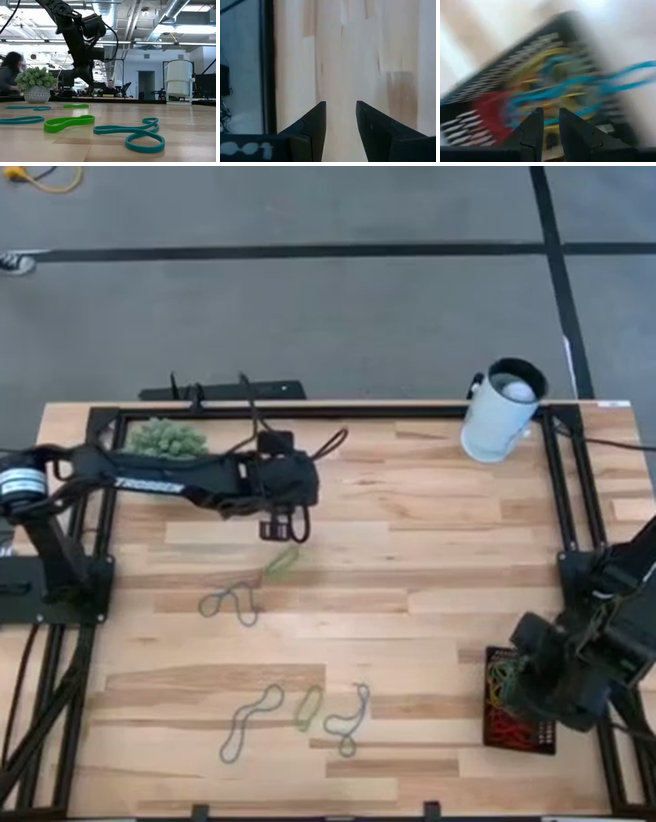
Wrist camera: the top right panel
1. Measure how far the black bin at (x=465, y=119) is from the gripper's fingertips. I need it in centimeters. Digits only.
11.6
